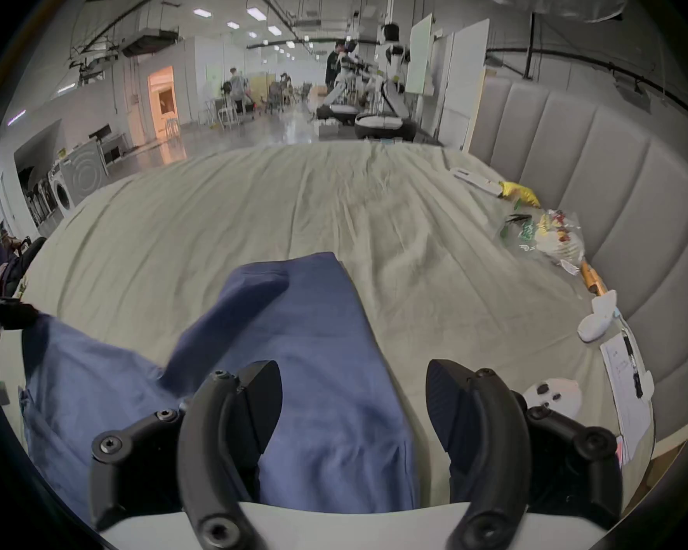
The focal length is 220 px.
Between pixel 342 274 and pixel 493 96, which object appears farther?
pixel 493 96

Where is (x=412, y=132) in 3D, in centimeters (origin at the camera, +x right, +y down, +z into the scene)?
(79.5, -168.8, 216.3)

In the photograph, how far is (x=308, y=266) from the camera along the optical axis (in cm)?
25.1

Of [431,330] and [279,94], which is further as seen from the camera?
[279,94]

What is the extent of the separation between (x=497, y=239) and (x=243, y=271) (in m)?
0.39

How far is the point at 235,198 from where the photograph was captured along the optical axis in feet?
1.27

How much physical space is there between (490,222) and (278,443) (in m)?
0.46

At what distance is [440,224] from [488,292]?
147mm

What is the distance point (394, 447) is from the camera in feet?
0.42

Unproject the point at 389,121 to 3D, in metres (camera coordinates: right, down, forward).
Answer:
(0.500, -1.755, 2.082)

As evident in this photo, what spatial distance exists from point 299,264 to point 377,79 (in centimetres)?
265.5

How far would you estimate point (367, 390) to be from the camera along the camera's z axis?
6.41 inches

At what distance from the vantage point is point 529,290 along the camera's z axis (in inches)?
9.51

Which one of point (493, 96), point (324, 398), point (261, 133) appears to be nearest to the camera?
point (324, 398)

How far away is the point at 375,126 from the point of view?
210.0cm

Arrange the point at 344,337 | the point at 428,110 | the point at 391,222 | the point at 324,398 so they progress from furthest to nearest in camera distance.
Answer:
the point at 428,110
the point at 391,222
the point at 344,337
the point at 324,398

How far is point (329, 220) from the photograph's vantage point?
0.33 m

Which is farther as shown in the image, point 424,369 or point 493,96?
point 493,96

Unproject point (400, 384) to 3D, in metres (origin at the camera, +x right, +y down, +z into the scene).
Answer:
(0.048, 0.097, 0.174)

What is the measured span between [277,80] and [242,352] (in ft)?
22.40

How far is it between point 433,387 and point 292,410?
0.385 feet

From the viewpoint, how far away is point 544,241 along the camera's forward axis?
0.29m

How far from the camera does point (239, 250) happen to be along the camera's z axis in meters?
0.28
